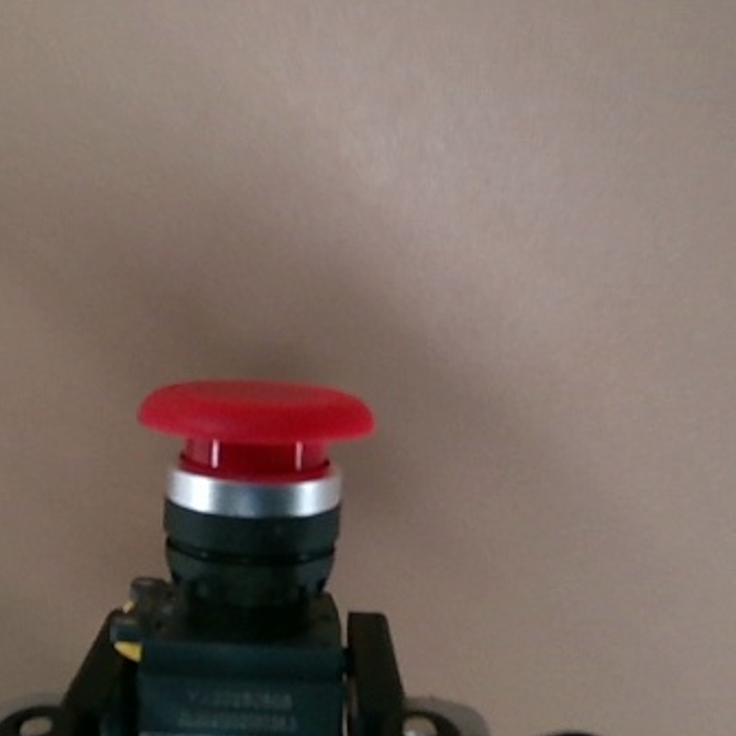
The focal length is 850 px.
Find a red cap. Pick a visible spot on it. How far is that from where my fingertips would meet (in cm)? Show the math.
Where the fingertips would meet: at (252, 664), depth: about 16.4 cm
Red cap: at (251, 429), depth: about 13.4 cm
Forward = object depth - fingertip depth = 13.4 - 16.4 = -3.0 cm
Right of the fingertips: about 0.2 cm
Down from the fingertips: about -4.8 cm
Straight-line distance = sqrt(forward^2 + right^2 + down^2) = sqrt((-3.0)^2 + 0.2^2 + (-4.8)^2) = 5.7 cm
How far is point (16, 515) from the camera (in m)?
0.300
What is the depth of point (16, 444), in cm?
29.5
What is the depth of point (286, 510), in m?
0.135
